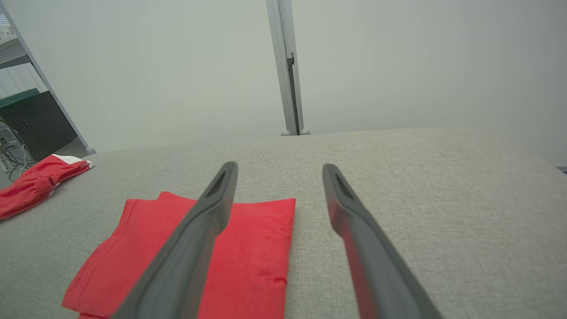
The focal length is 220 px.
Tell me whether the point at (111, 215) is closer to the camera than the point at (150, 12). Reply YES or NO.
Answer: YES
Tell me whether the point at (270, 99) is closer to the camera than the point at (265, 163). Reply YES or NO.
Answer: NO
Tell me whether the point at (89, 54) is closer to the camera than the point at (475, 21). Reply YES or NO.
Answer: NO
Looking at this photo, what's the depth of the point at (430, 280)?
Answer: 18.5cm
